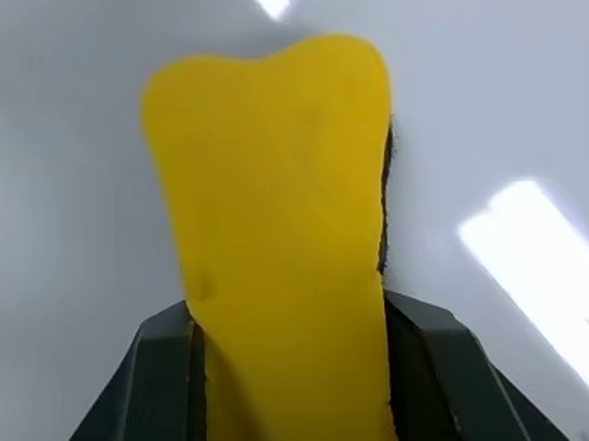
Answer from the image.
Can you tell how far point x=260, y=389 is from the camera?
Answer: From the viewpoint of this photo, point x=260, y=389 is 83mm away.
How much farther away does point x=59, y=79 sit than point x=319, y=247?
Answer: The front-to-back separation from point x=319, y=247 back to point x=59, y=79 is 30mm.
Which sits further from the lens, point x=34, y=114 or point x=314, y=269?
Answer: Of point x=314, y=269 and point x=34, y=114, the camera is farther from point x=34, y=114.
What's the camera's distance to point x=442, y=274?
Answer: Along the camera's viewing axis, point x=442, y=274 is 115mm out.
